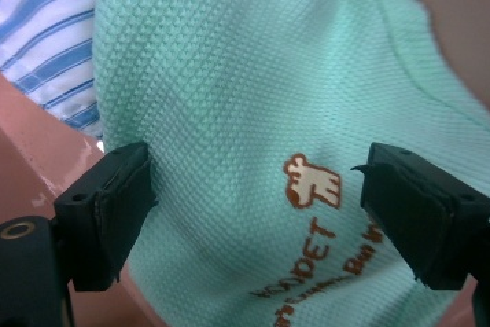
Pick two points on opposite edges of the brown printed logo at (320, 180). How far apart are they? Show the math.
Physical size: about 1.7 cm
Opposite edges: (288, 180), (339, 180)
Size in pixels = 339 - 288 = 51 px
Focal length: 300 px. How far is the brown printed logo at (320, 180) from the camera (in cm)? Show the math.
Depth = focal length * physical size / size in pixels = 300 * 1.7 / 51 = 10.0 cm
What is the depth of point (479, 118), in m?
0.107
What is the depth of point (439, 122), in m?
0.108
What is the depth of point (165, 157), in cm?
8.9
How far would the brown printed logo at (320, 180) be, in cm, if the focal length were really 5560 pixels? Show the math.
Depth = focal length * physical size / size in pixels = 5560 * 1.7 / 51 = 185.3 cm
